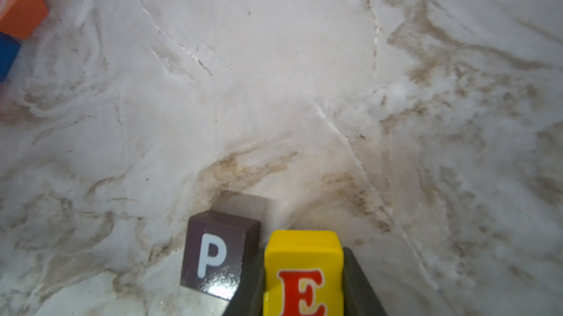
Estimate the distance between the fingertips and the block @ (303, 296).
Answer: 1.8 cm
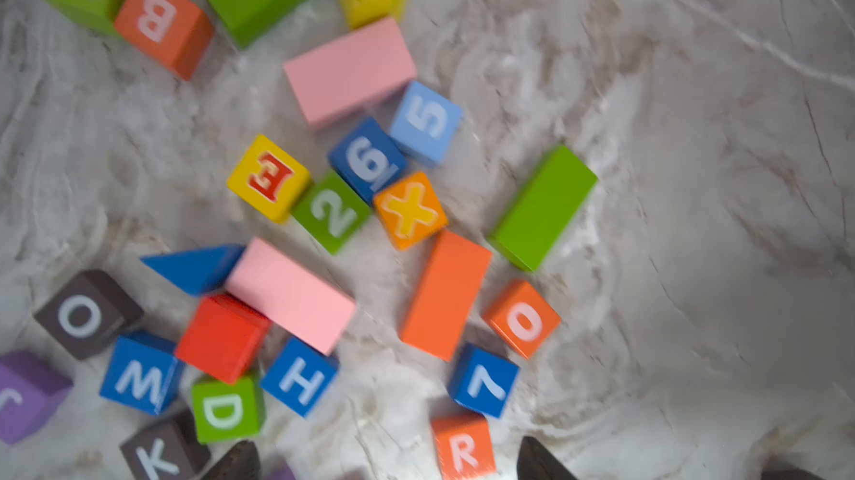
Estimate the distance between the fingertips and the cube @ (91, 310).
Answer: 15.4 cm
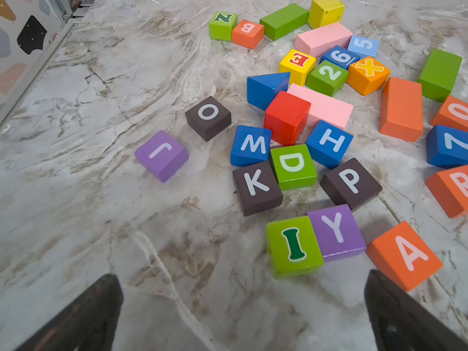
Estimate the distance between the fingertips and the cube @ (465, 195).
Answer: 17.1 cm
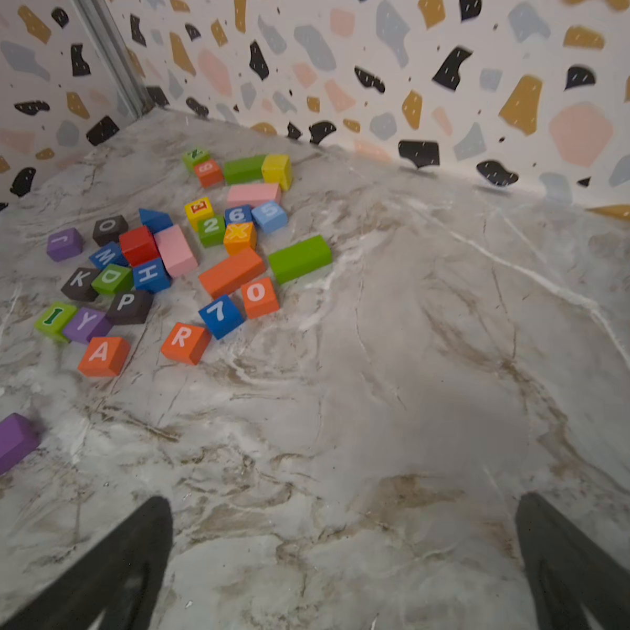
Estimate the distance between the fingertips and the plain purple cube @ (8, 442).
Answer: 31.1 cm
